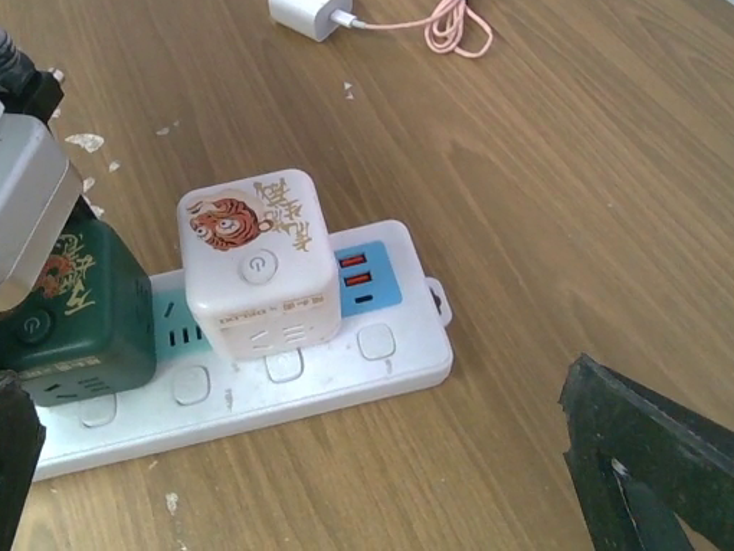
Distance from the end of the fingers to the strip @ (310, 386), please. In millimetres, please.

Around 154 mm.

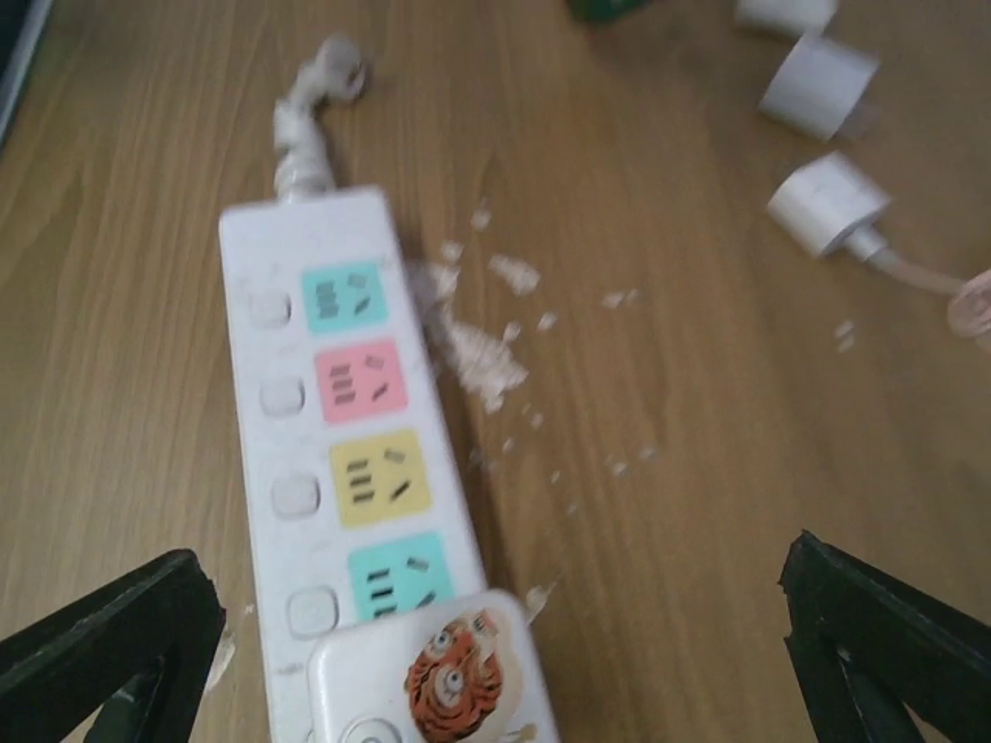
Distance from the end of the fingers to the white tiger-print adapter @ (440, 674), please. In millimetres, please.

Around 67 mm.

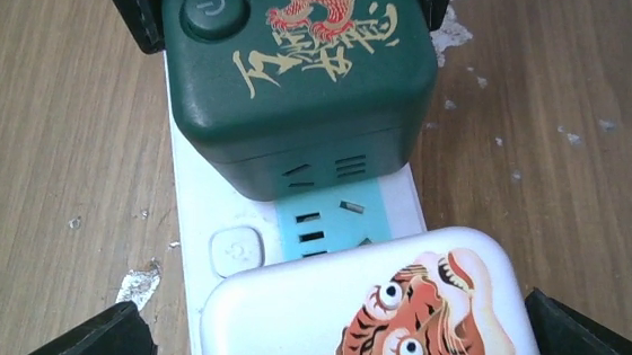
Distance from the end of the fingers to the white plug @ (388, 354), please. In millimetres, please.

Around 26 mm.

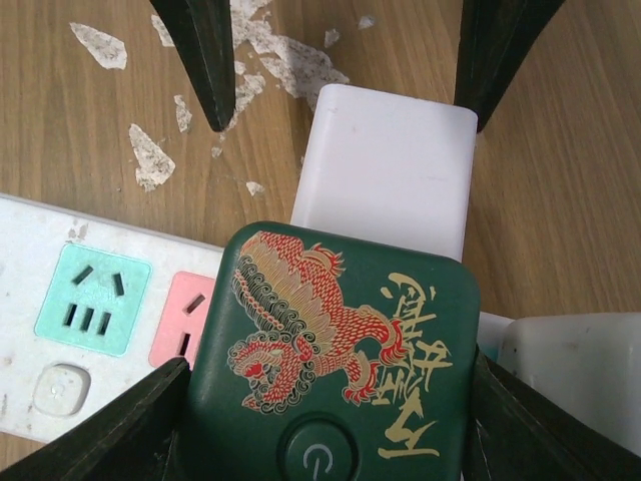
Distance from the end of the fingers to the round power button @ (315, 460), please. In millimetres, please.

Around 25 mm.

